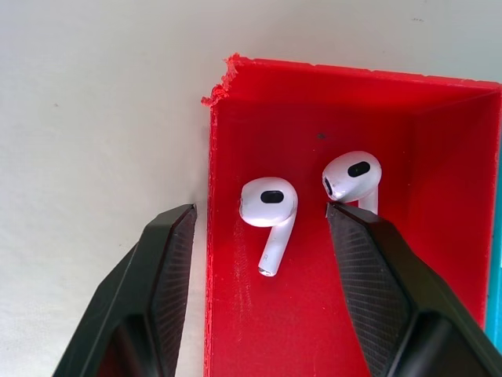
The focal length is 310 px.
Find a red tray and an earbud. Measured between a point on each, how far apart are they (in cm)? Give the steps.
Red tray: pixel (285, 118), depth ~ 11.0 cm
Earbud: pixel (351, 177), depth ~ 10.2 cm
Offset across the image ~ 3.0 cm
Depth offset = 11.0 - 10.2 = 0.8 cm
Distance = sqrt(offset across the image**2 + depth offset**2) = sqrt(3.0**2 + 0.8**2) = 3.1 cm
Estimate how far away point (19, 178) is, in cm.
10.8
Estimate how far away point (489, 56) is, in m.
0.126
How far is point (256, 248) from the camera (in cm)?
11.5
